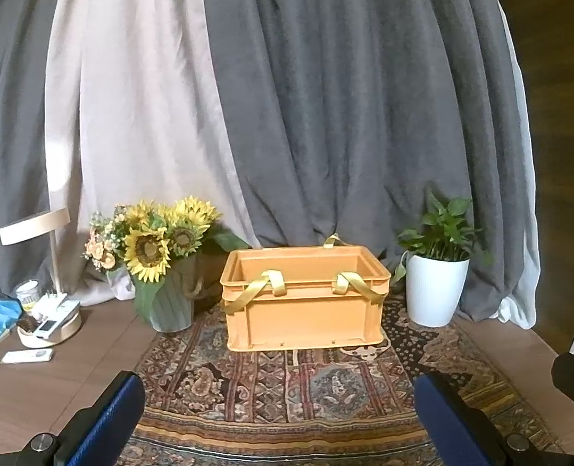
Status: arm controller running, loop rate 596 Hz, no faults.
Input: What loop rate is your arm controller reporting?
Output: The arm controller is reporting a loop rate of 596 Hz.
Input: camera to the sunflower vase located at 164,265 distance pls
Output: 52.0cm
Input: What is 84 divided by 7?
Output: It's 12.
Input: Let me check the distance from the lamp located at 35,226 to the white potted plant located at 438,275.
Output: 82.0cm
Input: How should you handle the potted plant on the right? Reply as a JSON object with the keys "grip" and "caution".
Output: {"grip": "hold the pot by its sides, not the leaves", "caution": "keep it upright so that nothing spills"}
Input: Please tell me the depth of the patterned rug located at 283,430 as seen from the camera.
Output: 38.2cm
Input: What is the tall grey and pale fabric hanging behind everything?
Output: It is a set of curtains.
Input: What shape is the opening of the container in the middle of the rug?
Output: Its opening is roughly rectangular.
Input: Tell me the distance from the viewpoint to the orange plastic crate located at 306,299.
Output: 54.9cm
